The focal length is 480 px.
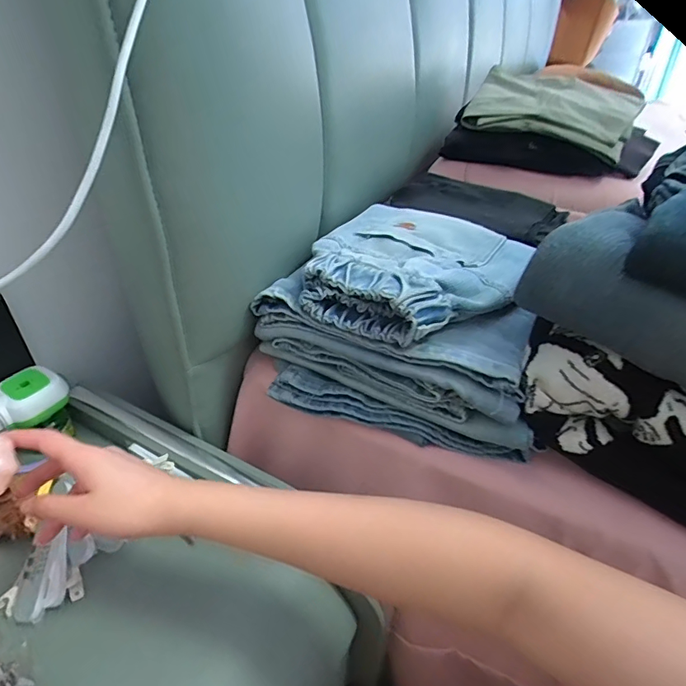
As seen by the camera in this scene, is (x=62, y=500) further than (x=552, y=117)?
No

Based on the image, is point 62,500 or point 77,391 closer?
point 62,500

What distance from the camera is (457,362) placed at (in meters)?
0.362

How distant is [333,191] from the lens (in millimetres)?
836

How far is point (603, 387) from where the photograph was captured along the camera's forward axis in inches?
13.26

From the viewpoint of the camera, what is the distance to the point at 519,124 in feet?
2.138

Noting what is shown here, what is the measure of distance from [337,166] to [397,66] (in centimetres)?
19.4

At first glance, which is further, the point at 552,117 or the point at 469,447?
the point at 552,117

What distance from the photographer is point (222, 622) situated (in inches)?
15.75

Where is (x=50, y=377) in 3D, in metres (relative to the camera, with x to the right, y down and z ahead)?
(-0.292, 0.034, 0.476)

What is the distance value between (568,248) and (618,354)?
81 mm

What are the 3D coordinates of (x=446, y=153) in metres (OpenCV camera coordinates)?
(0.166, -0.304, 0.764)

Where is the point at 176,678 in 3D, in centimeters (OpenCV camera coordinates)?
(-12.9, 26.1, 37.0)

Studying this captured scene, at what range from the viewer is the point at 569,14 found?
2.013 m

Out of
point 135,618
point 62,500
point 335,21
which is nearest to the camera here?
point 62,500

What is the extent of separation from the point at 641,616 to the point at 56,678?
1.273 ft

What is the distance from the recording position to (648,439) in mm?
335

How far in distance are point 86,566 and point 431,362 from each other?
0.339 metres

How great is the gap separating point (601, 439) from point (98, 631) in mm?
423

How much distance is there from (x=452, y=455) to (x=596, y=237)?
20.5cm

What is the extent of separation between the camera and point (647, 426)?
1.077ft

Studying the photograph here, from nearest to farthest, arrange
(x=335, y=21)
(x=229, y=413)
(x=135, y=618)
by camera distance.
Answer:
(x=135, y=618)
(x=229, y=413)
(x=335, y=21)

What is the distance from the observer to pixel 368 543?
0.906 ft
